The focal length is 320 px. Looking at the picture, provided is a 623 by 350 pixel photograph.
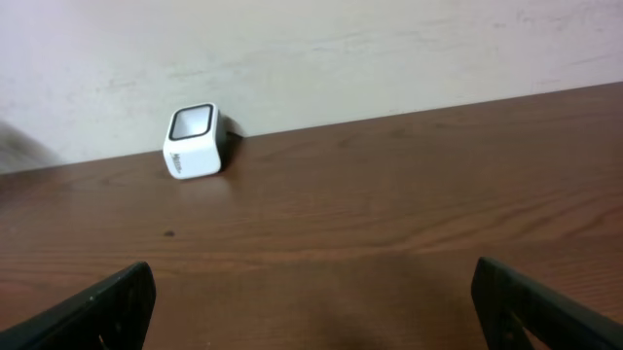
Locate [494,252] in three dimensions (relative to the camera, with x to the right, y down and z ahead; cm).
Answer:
(17.1, 7.3, 29.0)

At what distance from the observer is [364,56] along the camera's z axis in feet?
1.78

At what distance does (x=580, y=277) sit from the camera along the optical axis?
9.98 inches

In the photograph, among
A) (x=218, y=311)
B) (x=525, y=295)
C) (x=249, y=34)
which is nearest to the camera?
(x=525, y=295)

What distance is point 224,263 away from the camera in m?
0.34

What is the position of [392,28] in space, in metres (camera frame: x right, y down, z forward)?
(0.138, -0.239, 0.517)

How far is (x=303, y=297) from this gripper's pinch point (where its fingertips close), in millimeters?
207

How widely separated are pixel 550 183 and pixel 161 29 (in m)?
0.61

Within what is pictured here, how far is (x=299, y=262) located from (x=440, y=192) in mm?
188

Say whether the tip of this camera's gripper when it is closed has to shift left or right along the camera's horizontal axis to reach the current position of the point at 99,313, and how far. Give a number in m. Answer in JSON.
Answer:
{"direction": "left", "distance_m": 0.047}

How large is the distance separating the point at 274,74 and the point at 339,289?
406 mm

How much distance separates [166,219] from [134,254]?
0.213 feet

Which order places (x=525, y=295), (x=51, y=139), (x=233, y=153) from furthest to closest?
(x=51, y=139) > (x=233, y=153) > (x=525, y=295)

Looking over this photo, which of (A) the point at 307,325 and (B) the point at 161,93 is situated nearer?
(A) the point at 307,325

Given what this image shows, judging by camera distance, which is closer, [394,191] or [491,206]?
[491,206]

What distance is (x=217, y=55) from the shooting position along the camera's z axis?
1.815ft

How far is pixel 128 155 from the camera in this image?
66.9cm

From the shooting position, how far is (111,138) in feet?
2.13

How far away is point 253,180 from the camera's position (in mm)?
484

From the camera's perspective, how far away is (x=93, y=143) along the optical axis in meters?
0.66

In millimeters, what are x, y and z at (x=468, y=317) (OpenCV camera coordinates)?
(124, 112, 243)

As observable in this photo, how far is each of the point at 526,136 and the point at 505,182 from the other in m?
0.13

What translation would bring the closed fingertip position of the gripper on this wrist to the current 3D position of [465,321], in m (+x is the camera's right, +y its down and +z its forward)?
(0.121, 0.079, 0.146)

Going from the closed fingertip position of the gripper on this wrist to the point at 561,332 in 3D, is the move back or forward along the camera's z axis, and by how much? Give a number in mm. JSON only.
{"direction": "back", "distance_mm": 31}

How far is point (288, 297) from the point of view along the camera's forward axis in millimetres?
290

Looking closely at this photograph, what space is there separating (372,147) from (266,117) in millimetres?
222

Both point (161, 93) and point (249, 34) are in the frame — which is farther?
point (161, 93)
